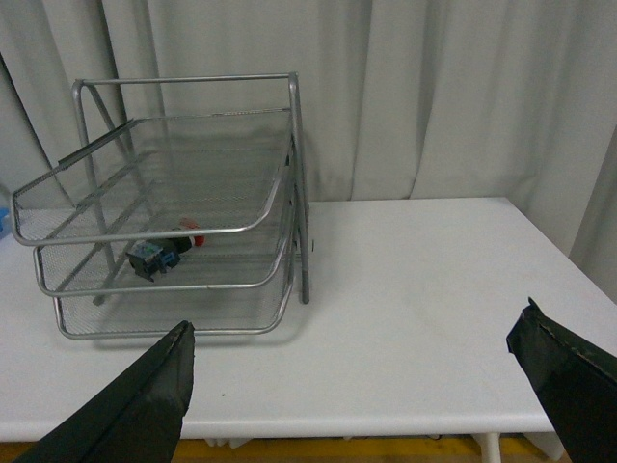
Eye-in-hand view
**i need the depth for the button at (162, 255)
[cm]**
54.0 cm

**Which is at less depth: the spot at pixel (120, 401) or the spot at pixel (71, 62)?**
the spot at pixel (120, 401)

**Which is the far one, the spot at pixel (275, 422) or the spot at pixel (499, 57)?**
the spot at pixel (499, 57)

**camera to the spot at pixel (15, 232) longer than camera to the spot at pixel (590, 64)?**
no

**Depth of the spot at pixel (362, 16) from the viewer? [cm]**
56.1 cm

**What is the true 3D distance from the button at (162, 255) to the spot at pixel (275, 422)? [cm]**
29.2 cm

